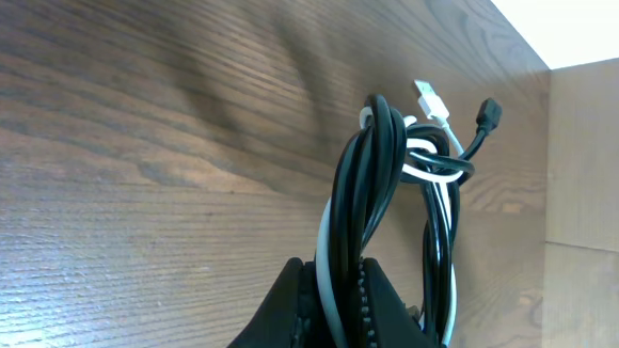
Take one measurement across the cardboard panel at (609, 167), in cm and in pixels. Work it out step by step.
True span ≈ 41.3 cm
Edge pixels: (609, 60), (609, 250)
Span in pixels = 250 - 60 = 190 px
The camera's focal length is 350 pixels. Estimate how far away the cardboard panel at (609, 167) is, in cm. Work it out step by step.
Distance from the camera = focal length * true span / span in pixels = 350 * 41.3 / 190 = 76.1 cm
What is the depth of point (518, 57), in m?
0.678
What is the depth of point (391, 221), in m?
0.379
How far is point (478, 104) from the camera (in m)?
0.542
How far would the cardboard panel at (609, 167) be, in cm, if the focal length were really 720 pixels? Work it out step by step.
Distance from the camera = focal length * true span / span in pixels = 720 * 41.3 / 190 = 156.5 cm
